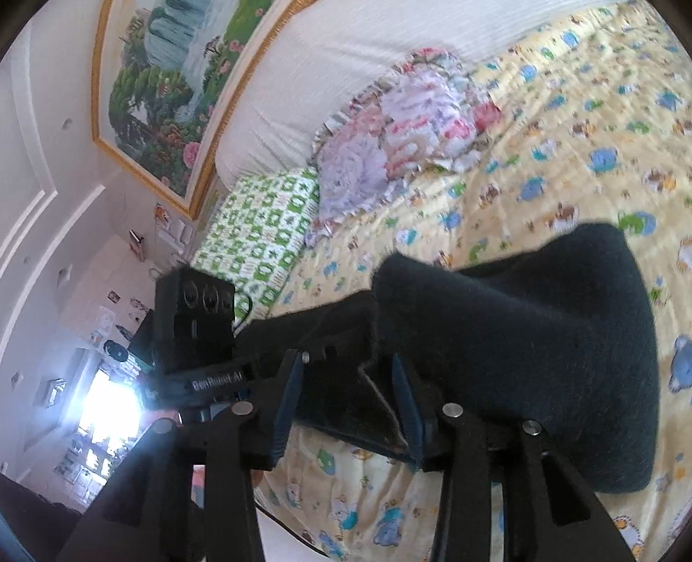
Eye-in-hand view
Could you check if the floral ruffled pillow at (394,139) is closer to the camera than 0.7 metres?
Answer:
Yep
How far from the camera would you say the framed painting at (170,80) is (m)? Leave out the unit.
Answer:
0.753
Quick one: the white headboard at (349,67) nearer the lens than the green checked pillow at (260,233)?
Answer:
Yep
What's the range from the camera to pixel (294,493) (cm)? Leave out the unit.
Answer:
22.1
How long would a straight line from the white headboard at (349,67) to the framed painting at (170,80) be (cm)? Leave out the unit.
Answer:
90.1
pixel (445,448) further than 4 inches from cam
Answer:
Nope
